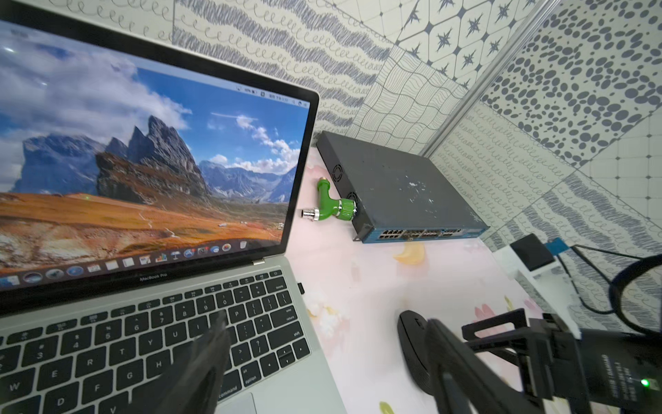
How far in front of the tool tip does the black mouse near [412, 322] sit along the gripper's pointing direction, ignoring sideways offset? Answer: Estimated 16.6 centimetres.
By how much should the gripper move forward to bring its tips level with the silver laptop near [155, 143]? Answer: That'd be 12.6 centimetres.
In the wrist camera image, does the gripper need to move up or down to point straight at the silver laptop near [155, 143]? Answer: Nudge it up.
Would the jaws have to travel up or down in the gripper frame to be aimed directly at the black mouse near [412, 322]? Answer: In the gripper's frame, the vertical direction toward the black mouse near [412, 322] is down.
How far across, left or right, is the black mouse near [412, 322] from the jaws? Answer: 12.6 centimetres right, roughly.
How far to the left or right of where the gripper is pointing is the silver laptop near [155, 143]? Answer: 14.0 centimetres left to line up with the silver laptop near [155, 143].
